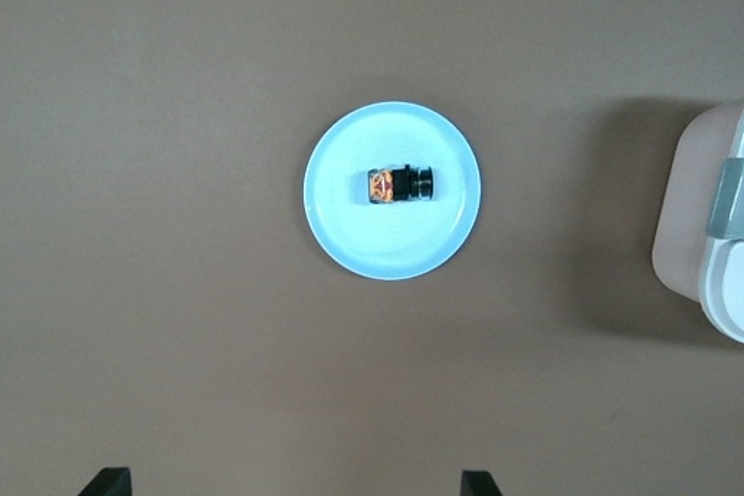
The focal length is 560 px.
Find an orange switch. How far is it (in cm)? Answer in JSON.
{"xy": [399, 184], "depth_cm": 57.6}
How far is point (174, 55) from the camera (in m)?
0.586
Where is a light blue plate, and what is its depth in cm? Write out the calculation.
Position in the image: (351, 240)
Edge pixels: (329, 254), (455, 128)
Apparent span = √((455 - 329)² + (254 - 128)²) = 178 px
True span ≈ 18.6 cm
Depth = focal length × true span / apparent span = 560 × 18.6 / 178 = 58.5 cm
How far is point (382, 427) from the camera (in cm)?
65.9
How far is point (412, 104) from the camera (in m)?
0.574
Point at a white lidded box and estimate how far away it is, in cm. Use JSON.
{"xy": [730, 249], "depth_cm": 45.4}
